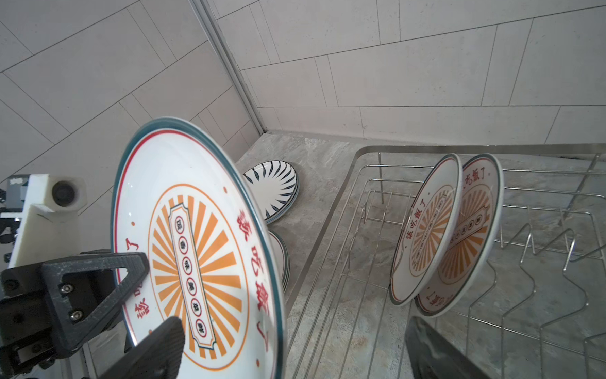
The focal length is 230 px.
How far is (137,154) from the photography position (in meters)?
0.148

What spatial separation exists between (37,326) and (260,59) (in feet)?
2.212

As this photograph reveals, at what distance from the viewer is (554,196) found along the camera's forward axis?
368 millimetres

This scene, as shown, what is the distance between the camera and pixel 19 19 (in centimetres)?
41.0

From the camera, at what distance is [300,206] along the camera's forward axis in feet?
1.718

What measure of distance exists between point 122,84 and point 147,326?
0.596 meters

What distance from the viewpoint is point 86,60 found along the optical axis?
48.7cm

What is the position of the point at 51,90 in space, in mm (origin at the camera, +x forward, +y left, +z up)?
(454, 528, 196)

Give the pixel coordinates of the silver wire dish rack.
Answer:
(334, 216)

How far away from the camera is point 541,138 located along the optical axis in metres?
0.427

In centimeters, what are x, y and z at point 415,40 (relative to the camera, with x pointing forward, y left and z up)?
(43.3, -19.7, 24.7)

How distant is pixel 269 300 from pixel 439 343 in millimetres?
60

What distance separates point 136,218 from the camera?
0.552ft

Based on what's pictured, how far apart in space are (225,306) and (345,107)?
57.0 centimetres

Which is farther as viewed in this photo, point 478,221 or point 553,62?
point 553,62

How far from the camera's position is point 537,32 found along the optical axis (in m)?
0.350

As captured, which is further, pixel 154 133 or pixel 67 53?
pixel 67 53
